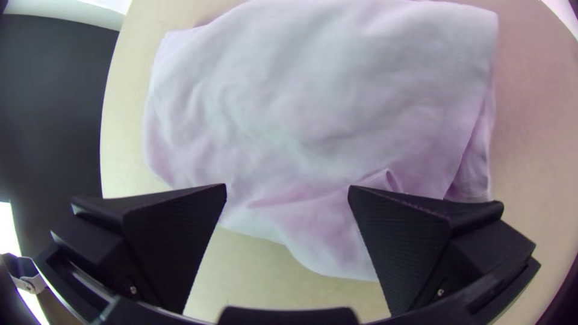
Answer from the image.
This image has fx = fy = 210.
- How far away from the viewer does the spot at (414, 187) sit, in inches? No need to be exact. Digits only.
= 4
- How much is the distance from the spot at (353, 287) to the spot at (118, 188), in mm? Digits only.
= 489
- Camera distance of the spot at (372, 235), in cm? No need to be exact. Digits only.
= 8
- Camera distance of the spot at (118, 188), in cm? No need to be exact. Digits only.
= 34
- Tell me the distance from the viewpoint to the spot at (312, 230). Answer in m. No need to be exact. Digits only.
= 0.12
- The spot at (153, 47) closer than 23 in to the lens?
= yes
